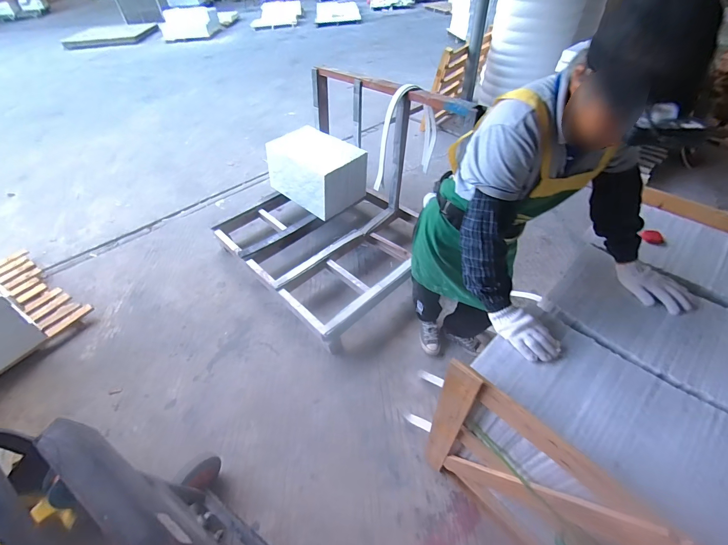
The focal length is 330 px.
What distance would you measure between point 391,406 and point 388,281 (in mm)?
618

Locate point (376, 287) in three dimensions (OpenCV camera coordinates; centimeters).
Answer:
(6.3, 7.9, 171.7)

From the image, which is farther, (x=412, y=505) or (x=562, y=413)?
(x=412, y=505)

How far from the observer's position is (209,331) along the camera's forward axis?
1.830 meters

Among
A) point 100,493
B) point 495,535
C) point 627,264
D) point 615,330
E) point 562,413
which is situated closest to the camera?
point 100,493

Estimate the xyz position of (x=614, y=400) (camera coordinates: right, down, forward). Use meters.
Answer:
(0.567, 0.289, 0.739)

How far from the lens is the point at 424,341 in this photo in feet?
5.485

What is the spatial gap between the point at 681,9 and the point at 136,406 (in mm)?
2176

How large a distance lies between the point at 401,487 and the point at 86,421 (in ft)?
4.900

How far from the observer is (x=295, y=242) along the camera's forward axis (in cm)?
220.3

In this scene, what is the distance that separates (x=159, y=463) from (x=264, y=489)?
50.6cm

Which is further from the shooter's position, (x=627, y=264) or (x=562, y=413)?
(x=627, y=264)

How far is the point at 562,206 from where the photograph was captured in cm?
252.3

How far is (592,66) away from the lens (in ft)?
1.870

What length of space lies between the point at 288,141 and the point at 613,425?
210.1cm

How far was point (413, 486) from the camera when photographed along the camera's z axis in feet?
4.132

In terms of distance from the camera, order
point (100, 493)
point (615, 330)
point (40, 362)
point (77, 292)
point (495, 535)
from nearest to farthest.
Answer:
point (100, 493)
point (615, 330)
point (495, 535)
point (40, 362)
point (77, 292)

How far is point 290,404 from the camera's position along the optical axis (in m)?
1.500

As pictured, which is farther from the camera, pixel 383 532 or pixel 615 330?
pixel 383 532

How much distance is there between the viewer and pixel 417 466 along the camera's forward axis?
128.7 centimetres

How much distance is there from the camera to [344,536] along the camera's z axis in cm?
118.6

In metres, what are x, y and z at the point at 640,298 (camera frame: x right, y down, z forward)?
(0.775, 0.074, 0.917)

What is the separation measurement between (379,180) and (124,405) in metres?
1.817
